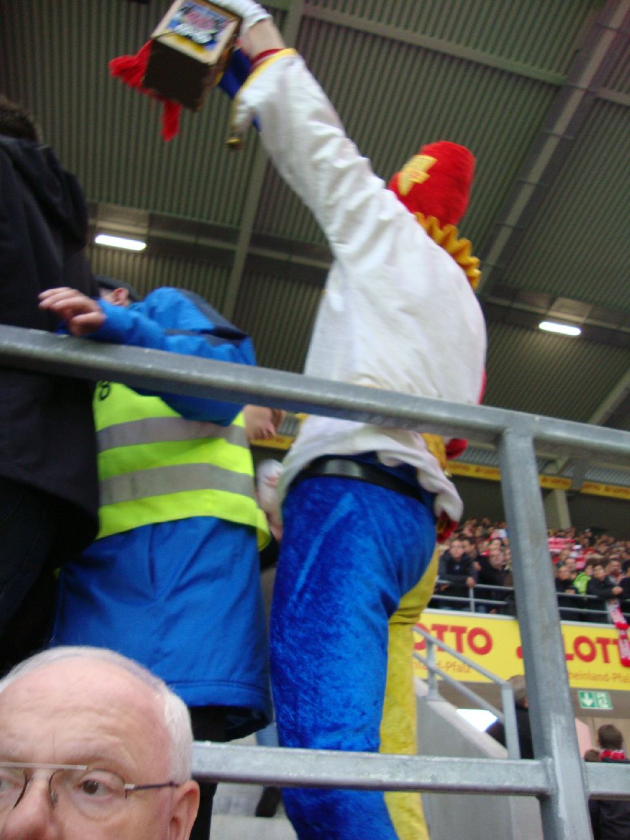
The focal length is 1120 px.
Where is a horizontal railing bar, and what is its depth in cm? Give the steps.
Pixel: (371, 770)
Edge pixels: (192, 762), (552, 782)
Apparent size = sqrt((552 - 192)**2 + (782 - 762)**2) = 361 px
Real size ~ 58.0 cm
Distance from the camera = focal length * real size / apparent size = 1120 * 58.0 / 361 = 179.9 cm
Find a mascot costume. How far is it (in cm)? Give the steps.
Pixel: (359, 464)
Edge pixels: (270, 23), (353, 835)
Apparent size = sqrt((353 - 270)**2 + (835 - 23)**2) = 816 px
Real size ~ 172.9 cm
Distance from the camera = focal length * real size / apparent size = 1120 * 172.9 / 816 = 237.3 cm
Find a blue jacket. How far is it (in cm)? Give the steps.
Pixel: (177, 560)
Edge pixels: (167, 291), (191, 705)
Apparent size = sqrt((191 - 167)**2 + (705 - 291)**2) = 415 px
Real size ~ 84.0 cm
Distance from the camera = focal length * real size / apparent size = 1120 * 84.0 / 415 = 226.7 cm
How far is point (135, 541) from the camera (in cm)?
230.5
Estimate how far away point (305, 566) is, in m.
2.195
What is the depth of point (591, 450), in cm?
216.9
